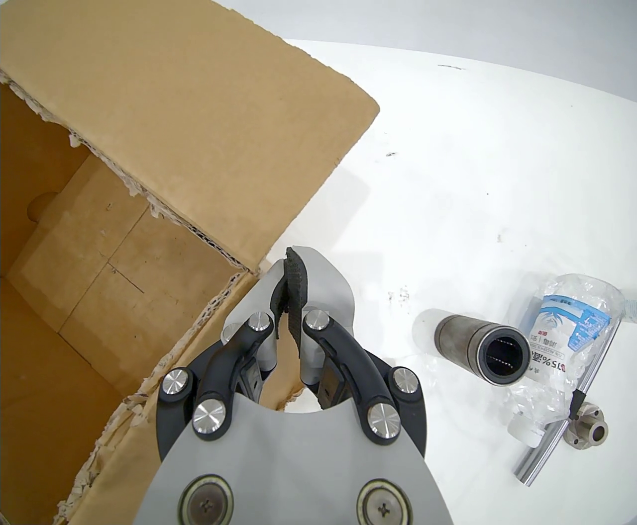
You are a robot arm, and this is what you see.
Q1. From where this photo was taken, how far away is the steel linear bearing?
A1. 20 cm

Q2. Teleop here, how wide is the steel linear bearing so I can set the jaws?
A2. 5 cm

